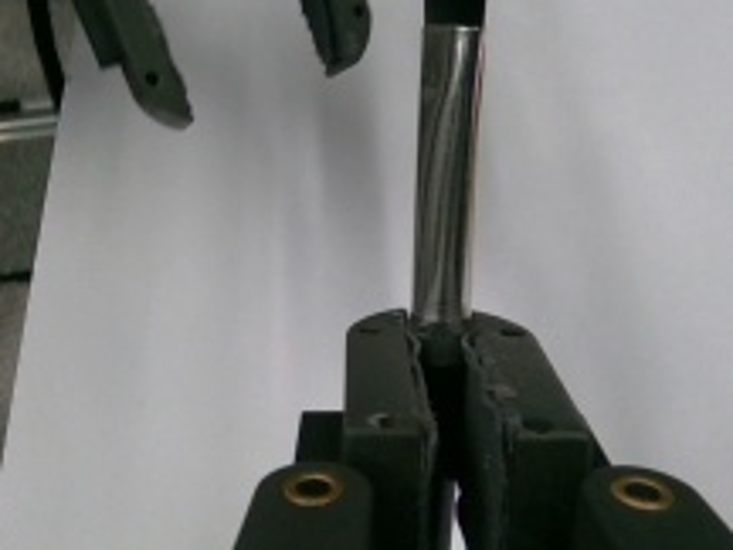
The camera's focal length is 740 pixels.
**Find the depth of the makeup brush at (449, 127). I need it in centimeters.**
approx. 9.5 cm

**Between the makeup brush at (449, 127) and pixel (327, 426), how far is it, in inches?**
approx. 1.6 in

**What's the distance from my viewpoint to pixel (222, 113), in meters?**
approx. 0.314 m

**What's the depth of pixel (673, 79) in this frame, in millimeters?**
approx. 301 mm

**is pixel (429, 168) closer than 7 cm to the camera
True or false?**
false

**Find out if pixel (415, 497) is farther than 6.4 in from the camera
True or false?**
false

